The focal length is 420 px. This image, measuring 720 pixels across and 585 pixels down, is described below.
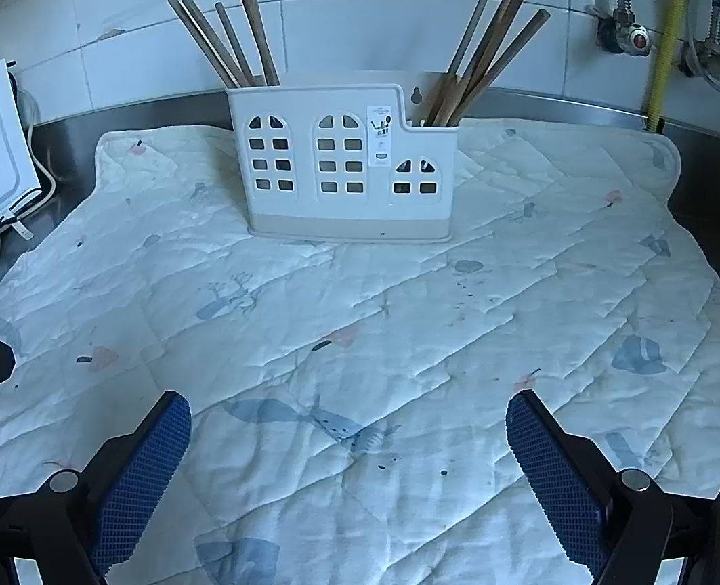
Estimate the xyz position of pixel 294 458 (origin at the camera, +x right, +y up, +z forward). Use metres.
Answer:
(-0.034, -0.089, 0.209)

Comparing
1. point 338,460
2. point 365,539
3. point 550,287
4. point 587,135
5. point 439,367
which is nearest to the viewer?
point 365,539

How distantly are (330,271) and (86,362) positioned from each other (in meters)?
0.207

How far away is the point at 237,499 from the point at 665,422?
25.6 centimetres

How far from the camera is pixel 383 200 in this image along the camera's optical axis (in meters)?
0.349

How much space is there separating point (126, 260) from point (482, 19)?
45.5 centimetres

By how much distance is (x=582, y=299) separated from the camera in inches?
11.76

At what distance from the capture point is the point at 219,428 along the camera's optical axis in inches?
8.77

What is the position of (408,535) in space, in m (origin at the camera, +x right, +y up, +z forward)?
(0.024, -0.115, 0.173)

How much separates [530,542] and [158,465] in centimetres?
17.0

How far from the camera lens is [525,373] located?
0.247 metres

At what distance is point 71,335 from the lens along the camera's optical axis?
27.9 cm

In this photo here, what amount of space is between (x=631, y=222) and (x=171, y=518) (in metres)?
0.499

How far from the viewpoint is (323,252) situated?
361 millimetres

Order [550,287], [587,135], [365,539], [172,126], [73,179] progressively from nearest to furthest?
[365,539] → [550,287] → [587,135] → [172,126] → [73,179]

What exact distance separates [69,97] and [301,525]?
68.4cm

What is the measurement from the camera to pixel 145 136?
1.589 ft

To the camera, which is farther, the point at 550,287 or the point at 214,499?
the point at 550,287

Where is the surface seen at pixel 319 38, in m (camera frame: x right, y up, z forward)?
(-0.045, 0.294, 0.418)

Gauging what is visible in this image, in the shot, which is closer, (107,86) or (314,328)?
(314,328)

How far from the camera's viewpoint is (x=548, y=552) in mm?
156

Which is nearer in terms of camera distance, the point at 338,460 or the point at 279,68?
the point at 338,460

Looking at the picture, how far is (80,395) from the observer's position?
0.235 metres
